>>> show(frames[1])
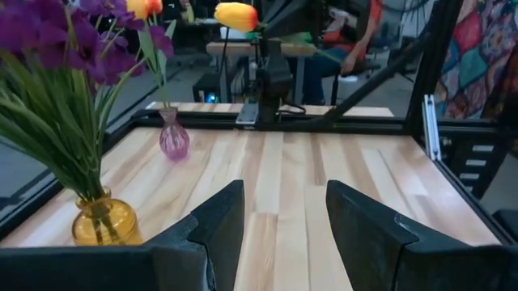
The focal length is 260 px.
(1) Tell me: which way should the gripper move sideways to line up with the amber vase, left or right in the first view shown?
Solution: left
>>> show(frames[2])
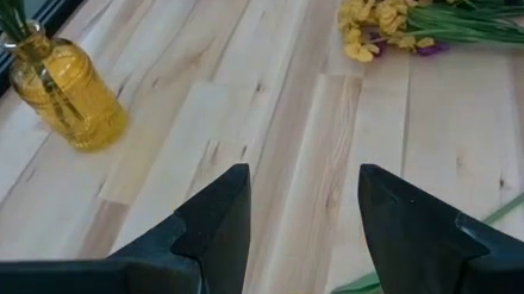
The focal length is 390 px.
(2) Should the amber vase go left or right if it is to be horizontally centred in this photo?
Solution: right
